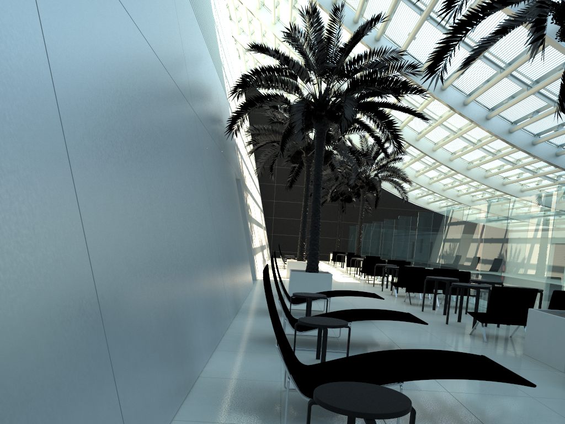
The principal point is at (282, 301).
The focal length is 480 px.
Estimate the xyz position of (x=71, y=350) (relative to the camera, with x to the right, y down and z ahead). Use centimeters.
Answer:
(-94, 22, 214)

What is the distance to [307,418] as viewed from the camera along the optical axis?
2.74 metres

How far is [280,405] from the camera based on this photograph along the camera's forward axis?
4.02 metres

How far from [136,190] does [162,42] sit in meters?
2.95

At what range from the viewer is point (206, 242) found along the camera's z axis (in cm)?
648

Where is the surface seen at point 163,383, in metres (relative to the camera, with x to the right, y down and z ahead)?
(-0.86, 0.59, 3.45)

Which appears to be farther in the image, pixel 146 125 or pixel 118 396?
pixel 146 125

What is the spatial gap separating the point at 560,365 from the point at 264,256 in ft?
63.1

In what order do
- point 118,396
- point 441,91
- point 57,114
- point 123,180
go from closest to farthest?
point 57,114 < point 118,396 < point 123,180 < point 441,91

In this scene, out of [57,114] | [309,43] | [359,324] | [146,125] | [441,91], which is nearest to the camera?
[57,114]

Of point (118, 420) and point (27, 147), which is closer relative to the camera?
point (27, 147)

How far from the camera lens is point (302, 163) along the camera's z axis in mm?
17720

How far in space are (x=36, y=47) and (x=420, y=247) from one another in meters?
15.8

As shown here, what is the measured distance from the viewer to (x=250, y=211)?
18608 millimetres

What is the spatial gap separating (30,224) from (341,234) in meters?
35.0

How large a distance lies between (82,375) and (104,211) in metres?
1.06

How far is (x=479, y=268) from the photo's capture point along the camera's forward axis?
12.6 meters

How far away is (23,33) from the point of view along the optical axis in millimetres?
2152

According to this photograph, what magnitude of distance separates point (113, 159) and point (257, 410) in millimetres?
2143

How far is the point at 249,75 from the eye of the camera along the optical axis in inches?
436

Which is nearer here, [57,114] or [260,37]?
[57,114]

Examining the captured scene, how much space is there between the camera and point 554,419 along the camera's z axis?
4.10 metres

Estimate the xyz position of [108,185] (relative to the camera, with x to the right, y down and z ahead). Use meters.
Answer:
(-1.07, -0.72, 2.96)
